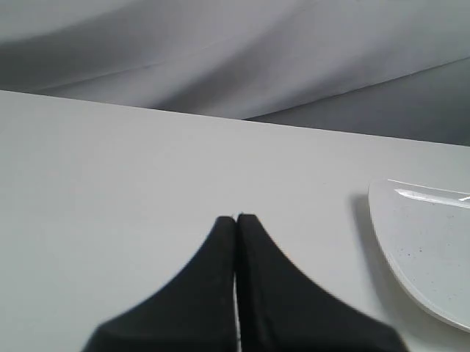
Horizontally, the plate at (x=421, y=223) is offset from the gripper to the right.
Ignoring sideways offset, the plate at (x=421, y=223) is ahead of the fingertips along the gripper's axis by twenty-eight centimetres.
